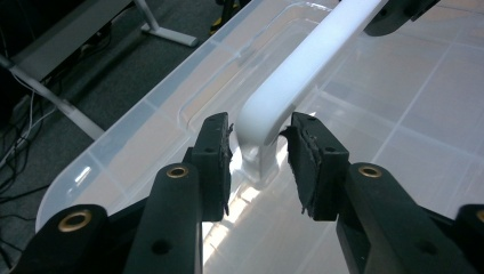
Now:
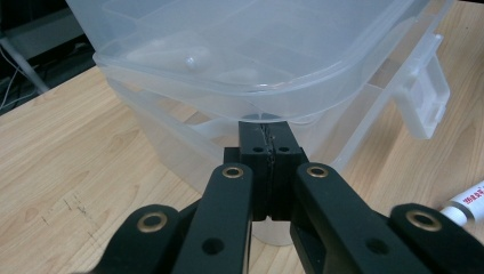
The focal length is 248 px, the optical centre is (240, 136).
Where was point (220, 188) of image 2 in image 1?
on the gripper
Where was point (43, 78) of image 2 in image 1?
[59, 91]
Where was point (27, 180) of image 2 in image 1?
out of view
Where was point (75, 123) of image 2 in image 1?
hidden
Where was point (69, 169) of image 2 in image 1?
out of view
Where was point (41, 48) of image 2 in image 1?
[50, 66]
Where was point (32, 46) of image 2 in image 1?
[41, 66]
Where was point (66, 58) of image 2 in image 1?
[75, 64]
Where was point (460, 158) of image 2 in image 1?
out of view
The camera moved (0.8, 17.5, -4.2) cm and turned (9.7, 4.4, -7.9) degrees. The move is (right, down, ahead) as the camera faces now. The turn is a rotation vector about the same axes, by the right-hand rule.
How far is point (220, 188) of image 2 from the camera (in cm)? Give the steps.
In image 1: it moves with the camera, so can't triangulate
Estimated depth ≈ 6.9 cm
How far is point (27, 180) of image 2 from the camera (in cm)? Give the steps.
In image 1: out of view, so can't triangulate
Estimated depth ≈ 25.0 cm
